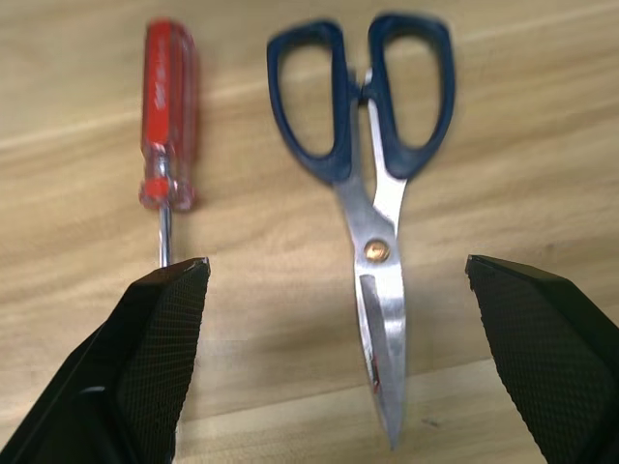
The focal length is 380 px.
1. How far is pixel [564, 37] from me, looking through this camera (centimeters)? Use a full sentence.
Measured from the camera, pixel [564, 37] is 17.6 centimeters away.
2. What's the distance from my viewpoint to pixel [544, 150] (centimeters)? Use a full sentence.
In camera coordinates, pixel [544, 150] has a depth of 16.4 centimeters.
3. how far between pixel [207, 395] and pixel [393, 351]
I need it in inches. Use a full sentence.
The straight-line distance between pixel [207, 395] and pixel [393, 351] is 3.0 inches.
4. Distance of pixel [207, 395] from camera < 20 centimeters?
Yep.
